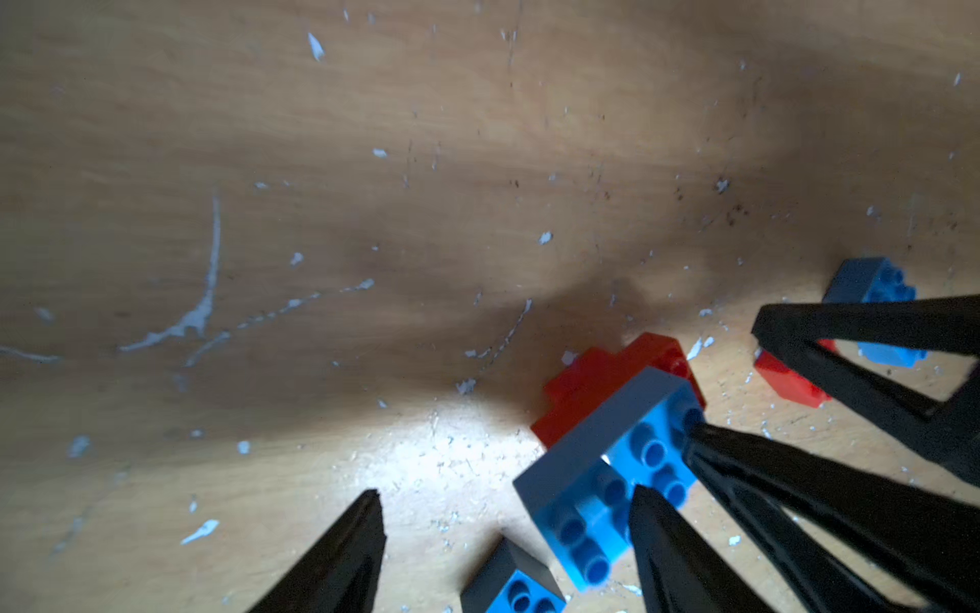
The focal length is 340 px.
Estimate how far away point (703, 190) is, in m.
0.175
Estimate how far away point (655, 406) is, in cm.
11.4
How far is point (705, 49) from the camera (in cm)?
16.8
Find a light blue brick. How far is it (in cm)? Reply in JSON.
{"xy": [573, 490], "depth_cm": 10.5}
